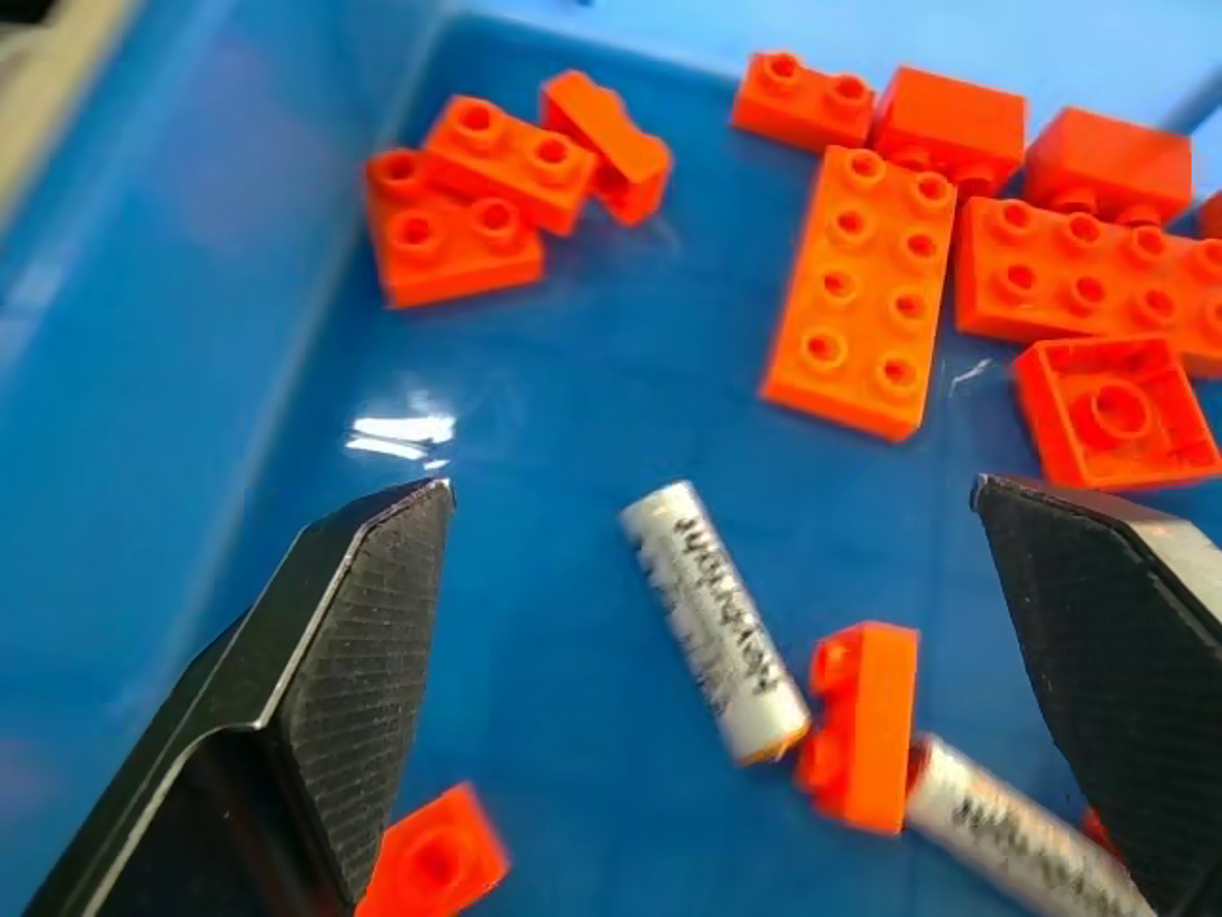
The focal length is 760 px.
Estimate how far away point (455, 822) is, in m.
0.11
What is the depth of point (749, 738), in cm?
11.9
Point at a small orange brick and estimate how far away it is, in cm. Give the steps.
Position in the image: (860, 721)
Edge pixels: (847, 821), (864, 623)
Span in pixels = sqrt((864 - 847)^2 + (821 - 623)^2) = 199 px
Real span: about 3.1 cm
Depth = focal length * real span / span in pixels = 760 * 3.1 / 199 = 11.8 cm
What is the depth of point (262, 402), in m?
0.14
